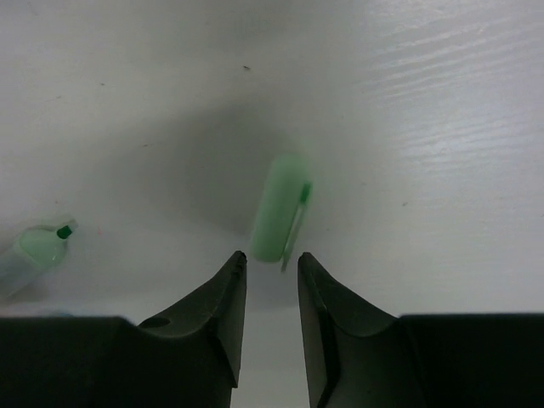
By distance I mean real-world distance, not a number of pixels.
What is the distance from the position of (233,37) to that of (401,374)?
0.376 ft

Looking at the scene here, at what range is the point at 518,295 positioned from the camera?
0.162 meters

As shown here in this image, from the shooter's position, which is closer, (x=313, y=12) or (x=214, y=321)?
(x=214, y=321)

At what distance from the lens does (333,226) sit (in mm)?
153

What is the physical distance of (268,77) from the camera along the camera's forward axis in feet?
0.400

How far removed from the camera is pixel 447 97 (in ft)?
0.388

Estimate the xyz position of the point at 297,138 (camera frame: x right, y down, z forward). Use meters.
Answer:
(0.008, -0.027, 0.133)

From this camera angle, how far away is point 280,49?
116 millimetres

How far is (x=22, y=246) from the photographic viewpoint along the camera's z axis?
0.169 m

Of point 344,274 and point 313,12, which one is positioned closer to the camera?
point 313,12

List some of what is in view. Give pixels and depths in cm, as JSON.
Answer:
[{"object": "green cap", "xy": [279, 218], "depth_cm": 15.3}]

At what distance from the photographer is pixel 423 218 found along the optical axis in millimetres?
145

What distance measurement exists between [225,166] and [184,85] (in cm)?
3.6

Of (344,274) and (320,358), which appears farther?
(344,274)

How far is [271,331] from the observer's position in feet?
0.647

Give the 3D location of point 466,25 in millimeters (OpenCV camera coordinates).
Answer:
(61, -58, 106)

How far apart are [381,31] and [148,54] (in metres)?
0.083

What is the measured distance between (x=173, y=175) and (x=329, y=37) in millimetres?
85
